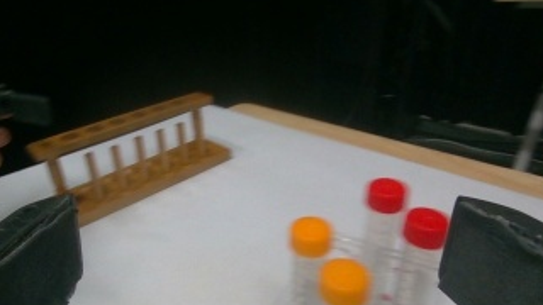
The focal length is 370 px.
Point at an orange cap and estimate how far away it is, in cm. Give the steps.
Pixel: (343, 273)
Endpoints: (321, 284), (369, 284)
Span in the image = 369 − 321 = 48 px
Physical span ≈ 1.8 cm
Depth = focal length × physical span ÷ span in the image = 370 × 1.8 ÷ 48 = 13.9 cm
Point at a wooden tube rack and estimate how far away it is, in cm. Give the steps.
Pixel: (112, 190)
Endpoints: (55, 185), (202, 134)
Span in the image = √((202 − 55)² + (185 − 134)²) = 156 px
Physical span ≈ 19.7 cm
Depth = focal length × physical span ÷ span in the image = 370 × 19.7 ÷ 156 = 46.7 cm
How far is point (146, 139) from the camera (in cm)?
61.1
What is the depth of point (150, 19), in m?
1.208
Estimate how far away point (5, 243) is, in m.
0.064
